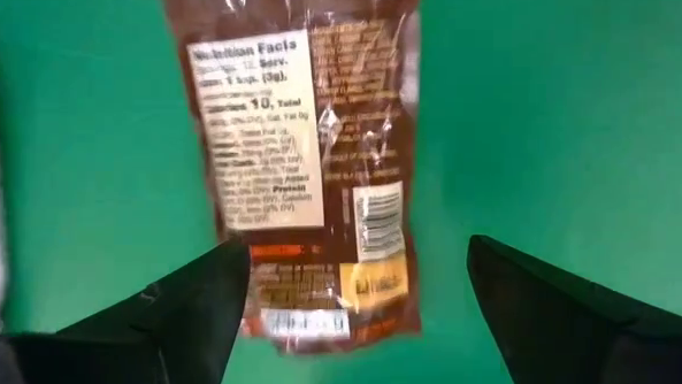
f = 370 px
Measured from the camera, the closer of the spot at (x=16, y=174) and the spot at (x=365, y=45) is the spot at (x=365, y=45).
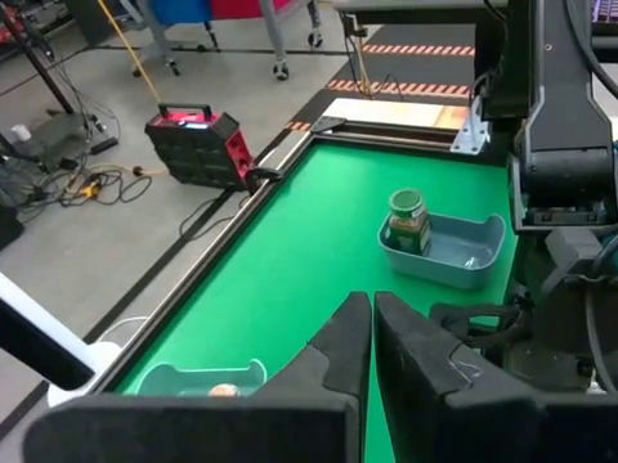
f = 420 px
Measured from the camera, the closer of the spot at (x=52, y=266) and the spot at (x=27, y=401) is the spot at (x=27, y=401).
